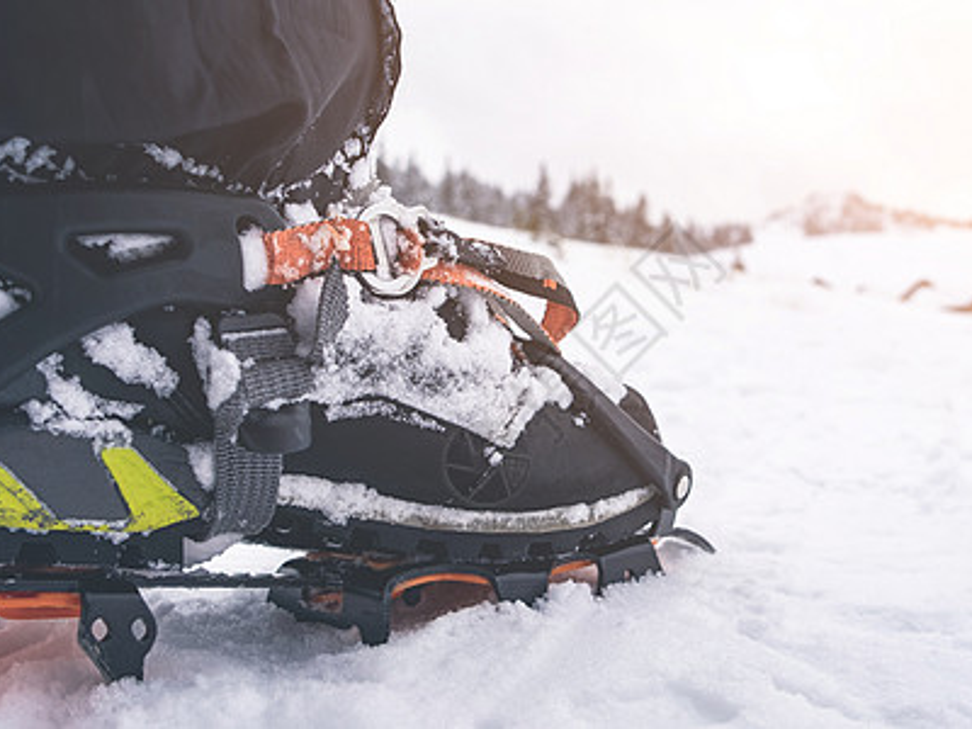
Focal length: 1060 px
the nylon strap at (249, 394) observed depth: 368 mm
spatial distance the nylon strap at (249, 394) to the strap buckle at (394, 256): 78 mm
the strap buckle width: 28 mm
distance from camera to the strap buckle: 406 mm
